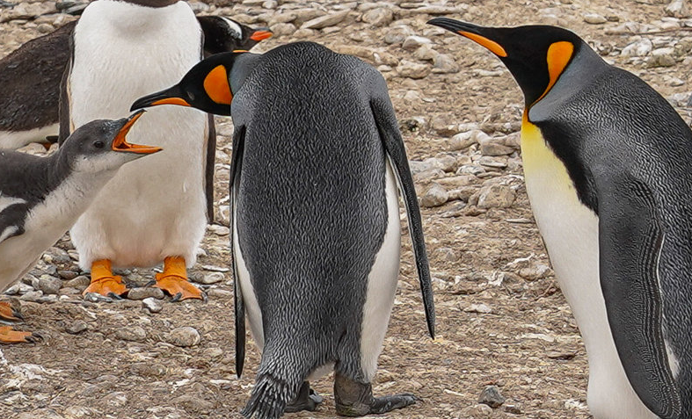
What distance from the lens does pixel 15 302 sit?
915 centimetres

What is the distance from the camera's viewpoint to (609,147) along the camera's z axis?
636 cm

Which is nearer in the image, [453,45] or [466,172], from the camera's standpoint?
[466,172]

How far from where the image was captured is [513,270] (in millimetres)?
10437

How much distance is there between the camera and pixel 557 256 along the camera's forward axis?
6682 mm

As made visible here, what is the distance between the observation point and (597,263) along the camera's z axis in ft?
21.0

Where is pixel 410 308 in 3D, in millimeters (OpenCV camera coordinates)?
(227, 351, 9674)

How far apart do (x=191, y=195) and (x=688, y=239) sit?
3946mm

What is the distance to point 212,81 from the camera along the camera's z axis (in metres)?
7.83

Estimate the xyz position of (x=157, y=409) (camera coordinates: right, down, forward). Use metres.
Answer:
(-0.52, 0.55, 7.52)

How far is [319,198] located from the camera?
7.28 meters

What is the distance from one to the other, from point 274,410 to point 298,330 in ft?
0.79

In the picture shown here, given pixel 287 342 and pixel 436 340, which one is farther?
pixel 436 340

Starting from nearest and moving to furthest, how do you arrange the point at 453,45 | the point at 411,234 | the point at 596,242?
the point at 596,242, the point at 411,234, the point at 453,45

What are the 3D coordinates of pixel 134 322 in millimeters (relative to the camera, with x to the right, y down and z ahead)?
(-704, 378, 9125)

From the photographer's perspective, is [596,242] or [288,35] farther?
[288,35]

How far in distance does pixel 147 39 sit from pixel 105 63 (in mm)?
170

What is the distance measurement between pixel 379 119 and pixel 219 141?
221 inches

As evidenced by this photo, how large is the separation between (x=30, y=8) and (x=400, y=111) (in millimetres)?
4053

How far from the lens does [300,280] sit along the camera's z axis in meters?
7.15

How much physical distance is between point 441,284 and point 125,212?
124 cm

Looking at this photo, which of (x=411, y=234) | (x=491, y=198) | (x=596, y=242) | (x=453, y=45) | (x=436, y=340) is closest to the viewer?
(x=596, y=242)

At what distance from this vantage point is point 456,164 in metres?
12.5
